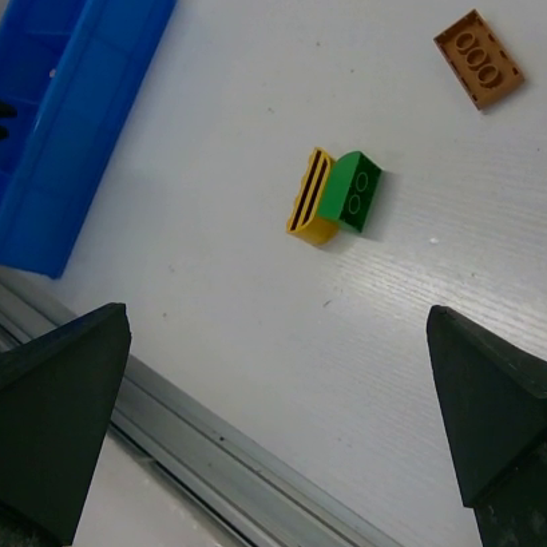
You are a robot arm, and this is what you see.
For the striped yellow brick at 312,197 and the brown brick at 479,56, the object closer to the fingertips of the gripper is the striped yellow brick.
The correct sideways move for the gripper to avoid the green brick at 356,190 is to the left.
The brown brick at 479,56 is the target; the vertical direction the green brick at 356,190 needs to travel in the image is up.
